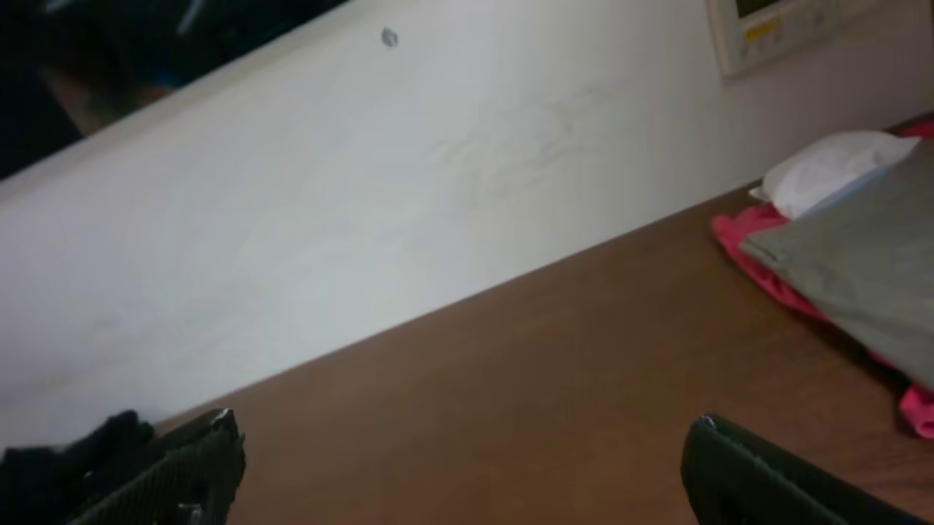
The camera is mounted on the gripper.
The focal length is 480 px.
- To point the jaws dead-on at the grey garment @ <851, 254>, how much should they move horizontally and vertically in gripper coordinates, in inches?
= 11.5 right, 2.8 down
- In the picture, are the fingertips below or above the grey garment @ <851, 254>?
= below
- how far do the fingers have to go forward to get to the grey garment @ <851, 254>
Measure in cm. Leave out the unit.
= 25.4
